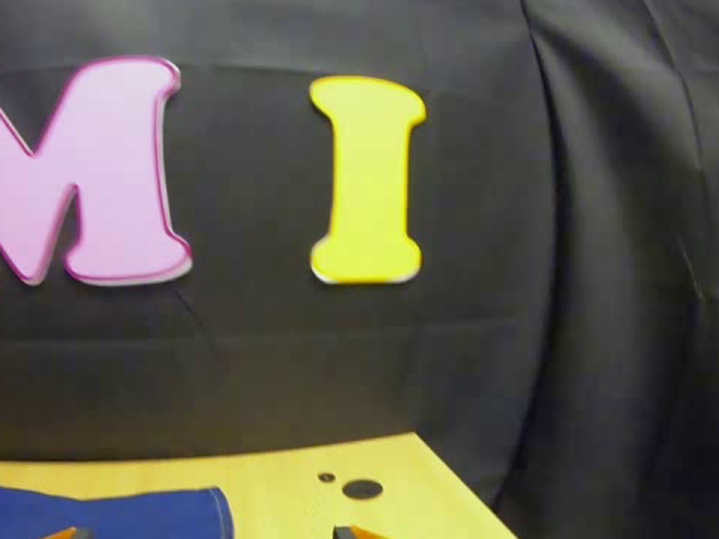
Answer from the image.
Query: depth from camera for the spot at x=86, y=469
A: 547 millimetres
B: 1080 millimetres
C: 277 millimetres
Result: A: 547 millimetres
Query: depth from camera for the spot at x=46, y=333
A: 226 millimetres
B: 483 millimetres
C: 1031 millimetres
D: 2204 millimetres
Result: B: 483 millimetres
Query: depth from camera for the spot at x=127, y=474
A: 126 millimetres
B: 339 millimetres
C: 207 millimetres
D: 556 millimetres
Result: D: 556 millimetres
Query: depth from camera for the spot at x=373, y=496
A: 329 millimetres
B: 565 millimetres
Result: B: 565 millimetres
